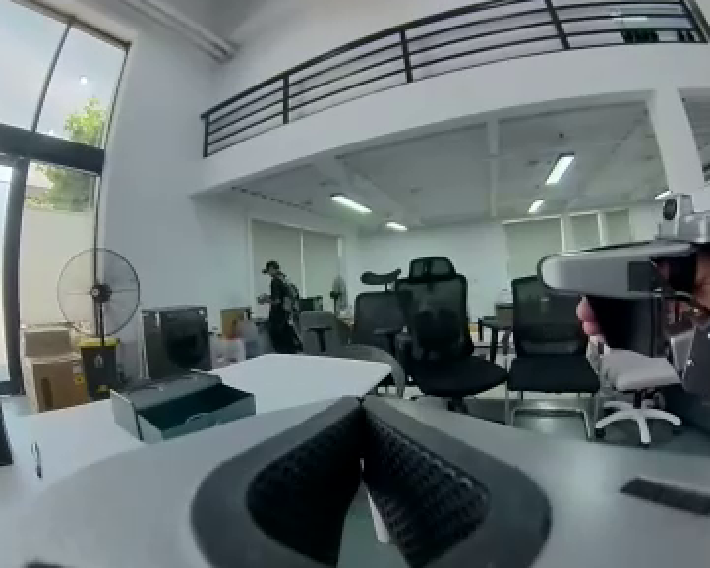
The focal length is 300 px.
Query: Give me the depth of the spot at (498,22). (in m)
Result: 2.16
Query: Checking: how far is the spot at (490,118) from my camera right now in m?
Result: 2.34
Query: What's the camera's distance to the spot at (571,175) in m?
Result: 4.12
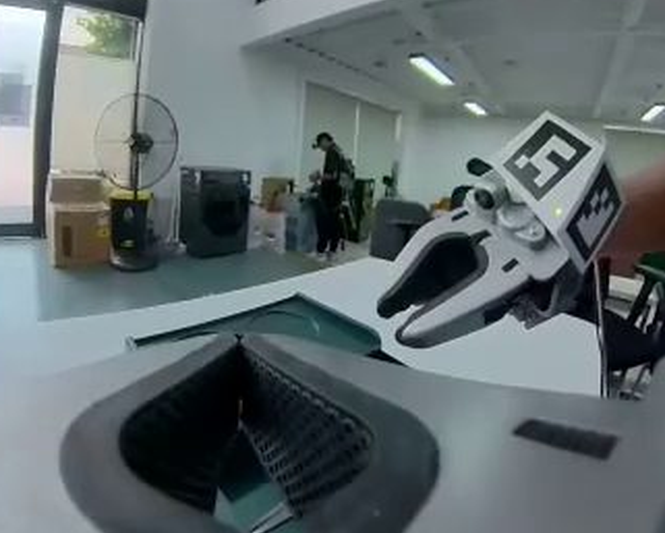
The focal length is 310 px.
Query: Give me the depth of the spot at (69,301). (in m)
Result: 1.65
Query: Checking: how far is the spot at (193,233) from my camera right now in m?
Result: 2.78
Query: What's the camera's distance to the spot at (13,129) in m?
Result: 1.73
